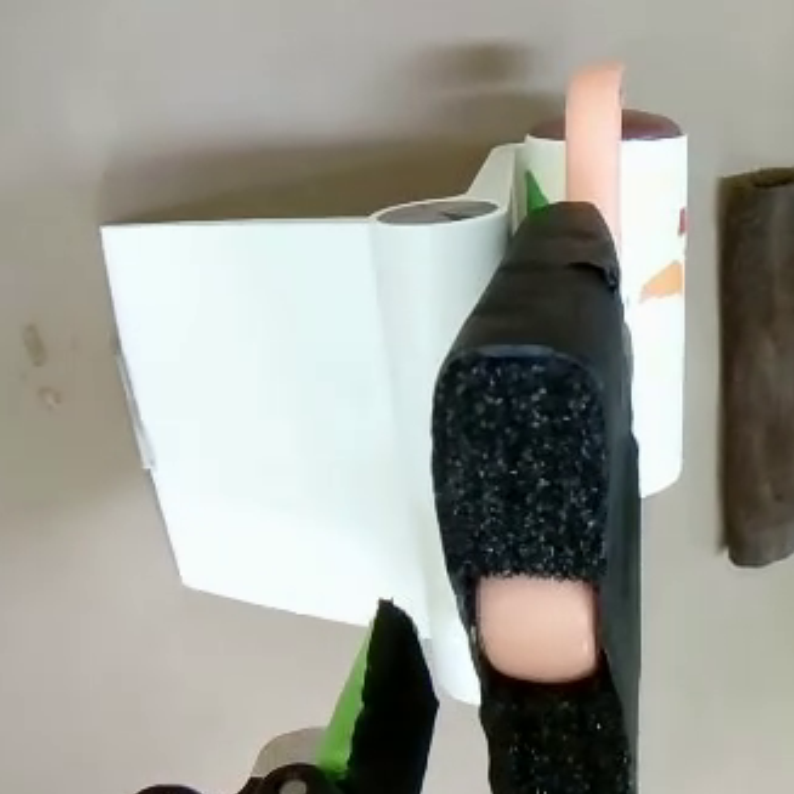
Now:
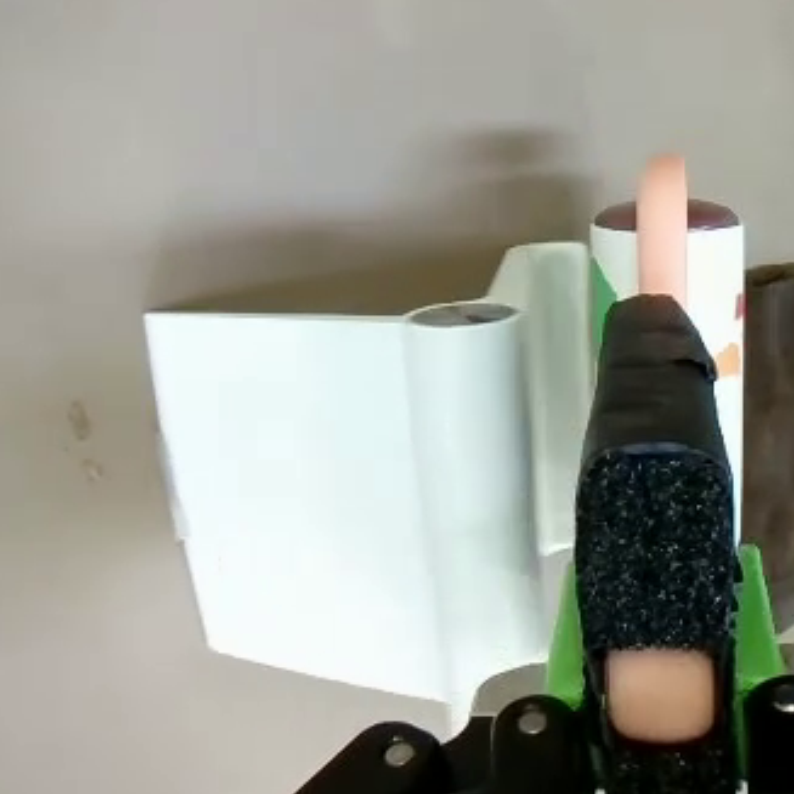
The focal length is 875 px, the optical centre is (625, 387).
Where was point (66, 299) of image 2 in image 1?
[18, 218]
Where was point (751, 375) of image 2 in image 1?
[744, 283]
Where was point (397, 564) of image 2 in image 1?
[373, 489]
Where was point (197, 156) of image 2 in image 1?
[154, 58]
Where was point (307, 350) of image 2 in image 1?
[270, 259]
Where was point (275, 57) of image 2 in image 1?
out of view
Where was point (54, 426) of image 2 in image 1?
[9, 354]
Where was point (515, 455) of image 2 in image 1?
hidden
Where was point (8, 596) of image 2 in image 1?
out of view
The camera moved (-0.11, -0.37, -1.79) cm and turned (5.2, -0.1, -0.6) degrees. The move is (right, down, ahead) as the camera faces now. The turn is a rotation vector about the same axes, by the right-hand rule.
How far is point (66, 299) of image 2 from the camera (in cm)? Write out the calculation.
Match in image 1: (18, 218)
Lens distortion: too large to triangulate
Depth by eye ≈ 19.4 cm
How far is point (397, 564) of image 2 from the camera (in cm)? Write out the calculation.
Match in image 1: (373, 489)
Lens distortion: too large to triangulate
Depth by eye ≈ 20.4 cm
